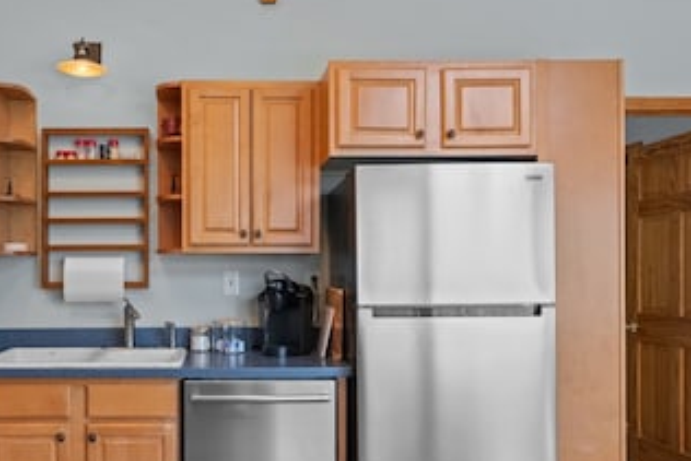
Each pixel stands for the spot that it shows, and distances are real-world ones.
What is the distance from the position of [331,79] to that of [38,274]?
66.3 inches

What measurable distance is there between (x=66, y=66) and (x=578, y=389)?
8.56 feet

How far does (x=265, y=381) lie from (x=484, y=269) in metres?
0.94

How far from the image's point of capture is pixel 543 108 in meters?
3.16

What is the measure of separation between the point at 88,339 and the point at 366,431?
4.78 ft

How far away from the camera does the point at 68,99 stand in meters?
3.41

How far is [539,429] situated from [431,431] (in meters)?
0.41

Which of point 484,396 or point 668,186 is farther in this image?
point 668,186

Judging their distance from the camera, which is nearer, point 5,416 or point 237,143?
point 5,416

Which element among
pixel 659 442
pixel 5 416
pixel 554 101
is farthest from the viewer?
pixel 659 442

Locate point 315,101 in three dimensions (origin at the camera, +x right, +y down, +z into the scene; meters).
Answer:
(-0.15, -0.58, 3.29)

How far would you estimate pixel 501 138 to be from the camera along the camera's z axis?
3115 millimetres

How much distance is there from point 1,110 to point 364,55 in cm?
178

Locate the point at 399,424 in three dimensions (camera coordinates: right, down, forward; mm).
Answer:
(193, 747, 2819)

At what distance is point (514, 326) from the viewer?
9.46 feet

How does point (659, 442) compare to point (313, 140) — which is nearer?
point (313, 140)

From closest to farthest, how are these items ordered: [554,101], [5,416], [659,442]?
[5,416] < [554,101] < [659,442]

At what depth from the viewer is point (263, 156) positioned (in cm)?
326

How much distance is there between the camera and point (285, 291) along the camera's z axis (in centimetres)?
326

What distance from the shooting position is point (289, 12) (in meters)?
3.61

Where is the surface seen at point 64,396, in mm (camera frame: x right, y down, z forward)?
(-1116, 662, 2718)

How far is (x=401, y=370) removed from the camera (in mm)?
2826

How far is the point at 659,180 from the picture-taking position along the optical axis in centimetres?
475
